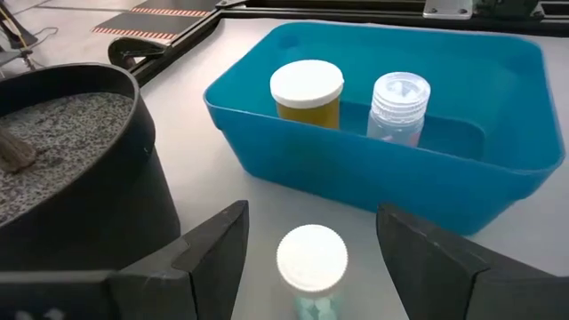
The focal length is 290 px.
Looking through the camera, pixel column 456, row 152 is about 20.9 centimeters away.
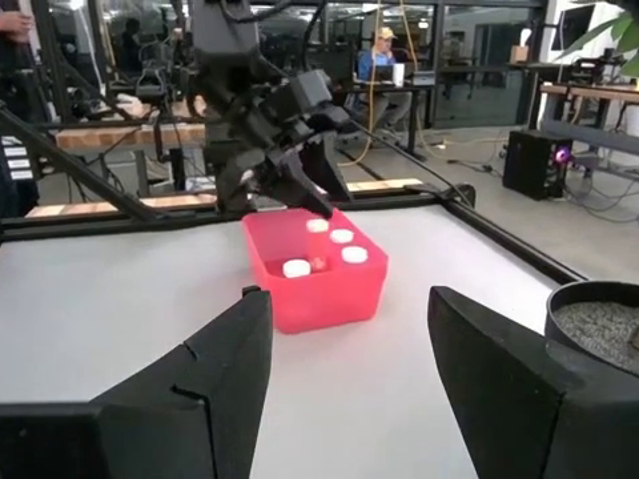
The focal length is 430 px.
Looking through the camera, pixel column 518, row 182 is about 353.3 centimeters away.
